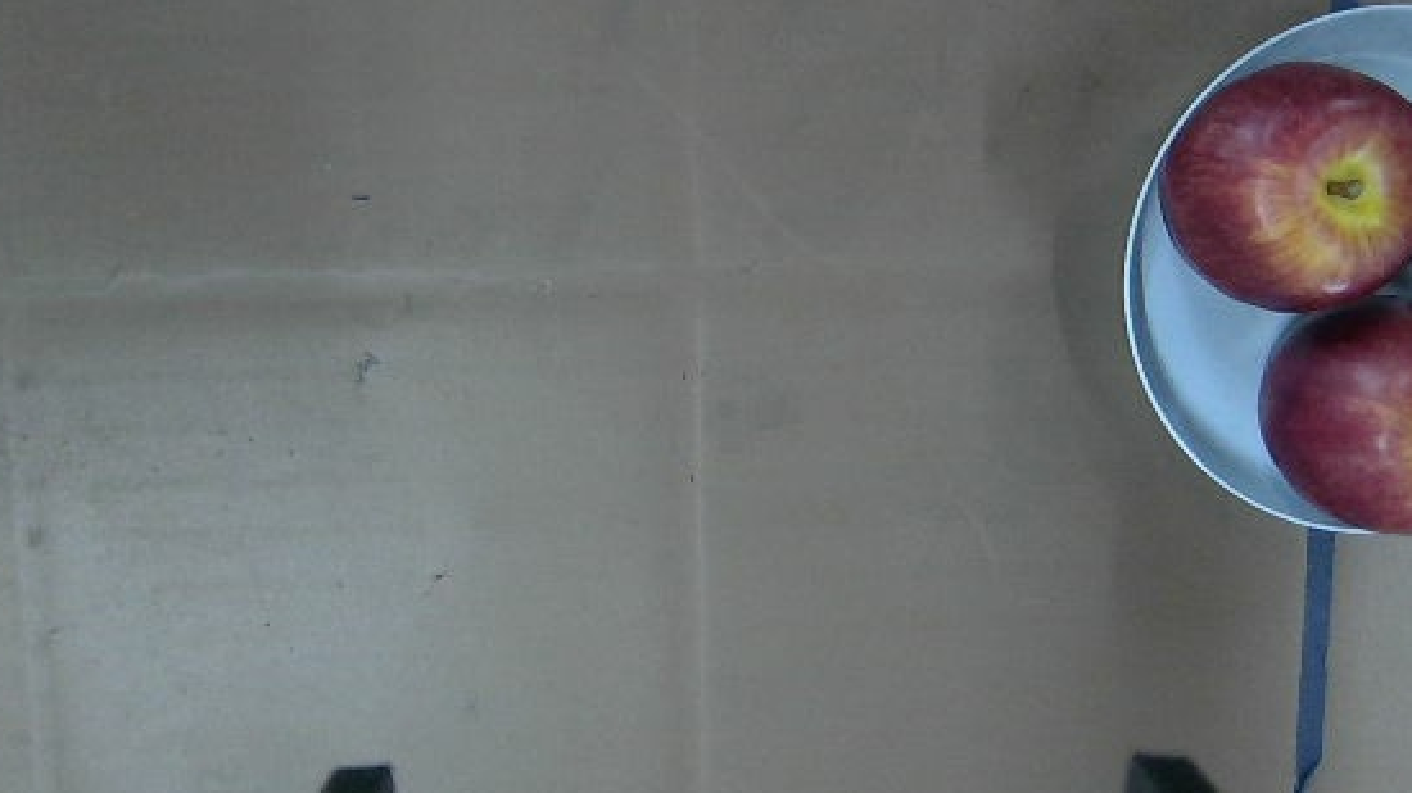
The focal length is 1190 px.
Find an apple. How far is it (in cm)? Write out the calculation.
Position in the image: (1302, 178)
Opposite edges: (1200, 109), (1405, 263)
Size in pixels = √((1405 - 1200)² + (263 - 109)²) = 256 px
Physical size ≈ 7.6 cm
Distance = focal length × physical size / size in pixels = 1190 × 7.6 / 256 = 35.3 cm
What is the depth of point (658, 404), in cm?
43.6
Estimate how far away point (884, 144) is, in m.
0.42
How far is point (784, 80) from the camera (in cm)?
42.2
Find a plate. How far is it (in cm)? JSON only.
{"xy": [1200, 340], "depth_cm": 42.2}
